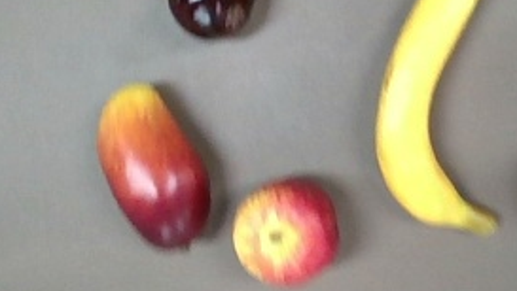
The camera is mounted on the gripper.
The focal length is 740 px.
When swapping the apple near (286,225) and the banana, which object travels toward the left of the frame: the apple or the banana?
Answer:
the banana
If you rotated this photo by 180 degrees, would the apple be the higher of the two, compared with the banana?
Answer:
yes
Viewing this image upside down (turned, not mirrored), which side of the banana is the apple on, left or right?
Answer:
right
